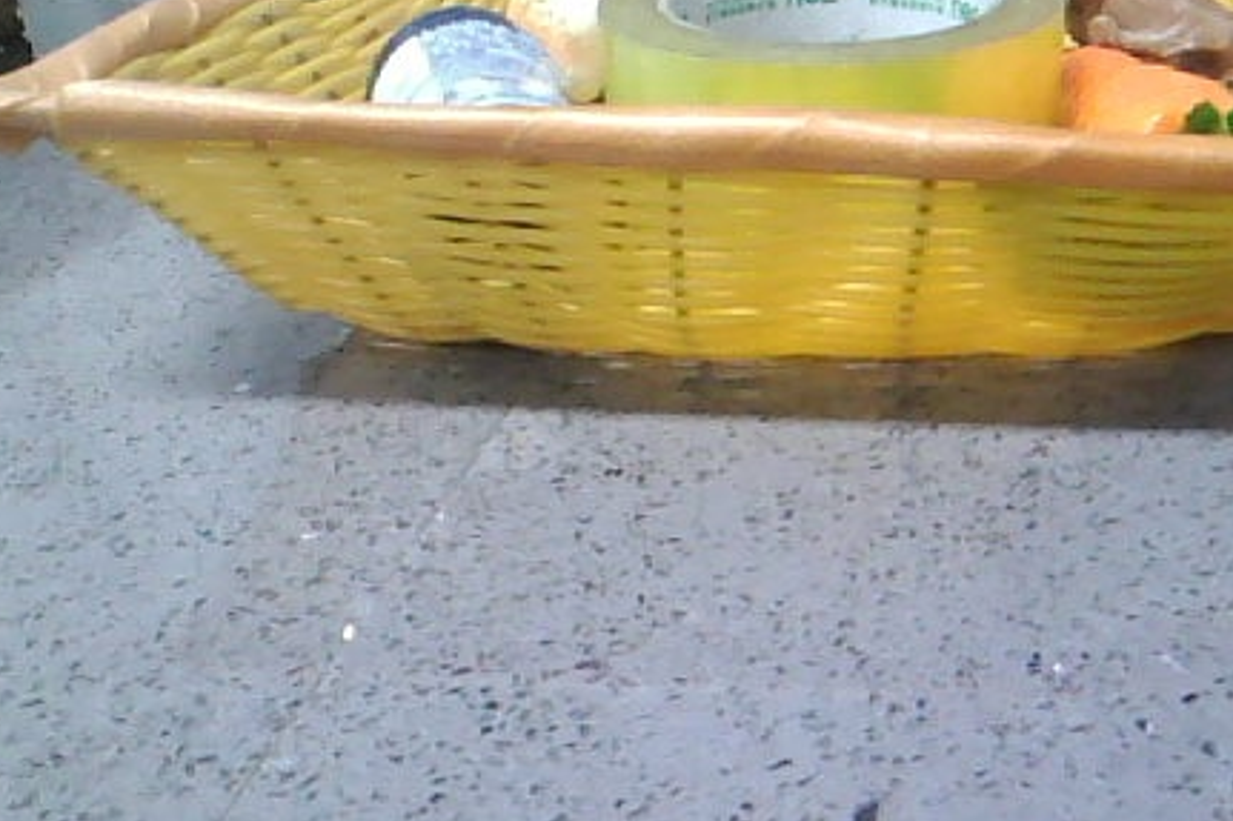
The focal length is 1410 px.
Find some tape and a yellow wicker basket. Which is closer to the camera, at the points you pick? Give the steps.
Tape: pixel (922, 55), depth ≈ 29.9 cm
Yellow wicker basket: pixel (579, 227), depth ≈ 27.0 cm
Comparison: 27.0 < 29.9
Closer: yellow wicker basket
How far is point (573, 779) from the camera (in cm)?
20.5
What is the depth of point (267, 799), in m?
0.203
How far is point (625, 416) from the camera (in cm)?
29.3
